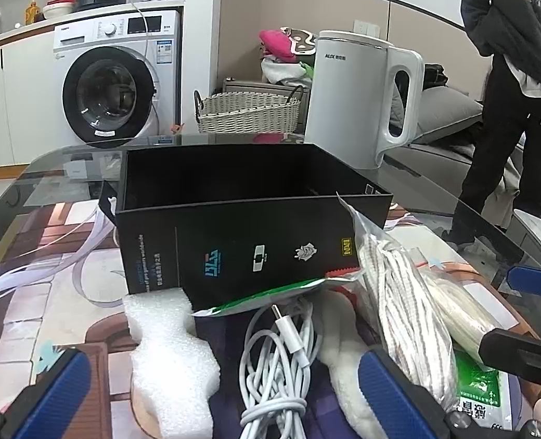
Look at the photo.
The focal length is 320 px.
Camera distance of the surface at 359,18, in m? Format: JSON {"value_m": 1.7}
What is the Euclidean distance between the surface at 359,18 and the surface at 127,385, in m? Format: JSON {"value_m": 2.2}
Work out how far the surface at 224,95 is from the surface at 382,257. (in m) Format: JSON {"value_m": 1.4}
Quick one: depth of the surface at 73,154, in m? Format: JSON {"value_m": 0.5}
